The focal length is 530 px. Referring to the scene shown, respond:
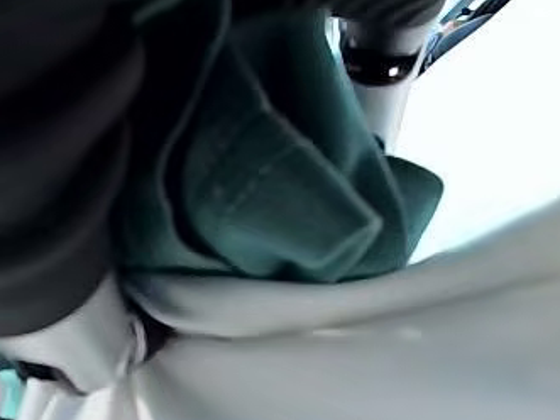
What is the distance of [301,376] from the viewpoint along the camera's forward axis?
5.35 inches

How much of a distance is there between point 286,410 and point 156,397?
0.032 meters

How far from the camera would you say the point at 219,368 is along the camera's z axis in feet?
0.387

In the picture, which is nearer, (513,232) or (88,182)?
(88,182)

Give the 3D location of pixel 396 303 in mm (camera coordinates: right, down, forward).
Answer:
(28, 23, 127)

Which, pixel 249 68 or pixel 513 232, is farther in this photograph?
pixel 513 232

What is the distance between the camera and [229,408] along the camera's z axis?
11.7 centimetres

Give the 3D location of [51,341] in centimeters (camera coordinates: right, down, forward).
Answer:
(-4.4, 2.5, 9.6)

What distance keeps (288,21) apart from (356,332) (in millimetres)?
87

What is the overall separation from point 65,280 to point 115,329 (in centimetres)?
2.4

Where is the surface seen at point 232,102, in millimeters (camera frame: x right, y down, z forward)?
(-7, -15, 81)

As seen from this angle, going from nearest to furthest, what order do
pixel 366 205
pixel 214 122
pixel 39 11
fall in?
pixel 39 11 → pixel 214 122 → pixel 366 205

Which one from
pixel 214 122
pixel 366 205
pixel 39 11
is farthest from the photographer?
pixel 366 205

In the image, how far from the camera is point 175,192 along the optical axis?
3.40 inches

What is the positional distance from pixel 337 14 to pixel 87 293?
0.199ft

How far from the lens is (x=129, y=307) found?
107mm

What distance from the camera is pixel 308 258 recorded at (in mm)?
108

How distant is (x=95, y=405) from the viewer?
12.6cm

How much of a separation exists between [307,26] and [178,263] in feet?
0.144

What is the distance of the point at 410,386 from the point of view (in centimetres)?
11.1

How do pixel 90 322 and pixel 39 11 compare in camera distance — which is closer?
pixel 39 11

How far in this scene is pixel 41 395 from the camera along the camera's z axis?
131mm

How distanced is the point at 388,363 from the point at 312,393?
0.76 inches
